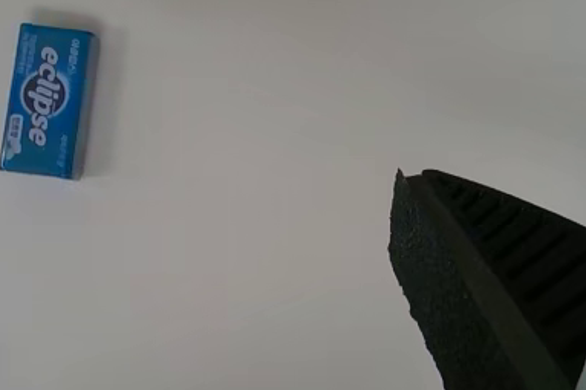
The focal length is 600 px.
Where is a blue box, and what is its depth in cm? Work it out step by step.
Location: (46, 127)
Opposite edges: (40, 173), (59, 29)
Apparent size = √((59 − 40)² + (173 − 29)²) = 145 px
Actual size ≈ 7.5 cm
Depth = focal length × actual size / apparent size = 600 × 7.5 / 145 = 31.0 cm
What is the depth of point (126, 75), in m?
0.329
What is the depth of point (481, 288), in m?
0.080
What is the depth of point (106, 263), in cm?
32.3
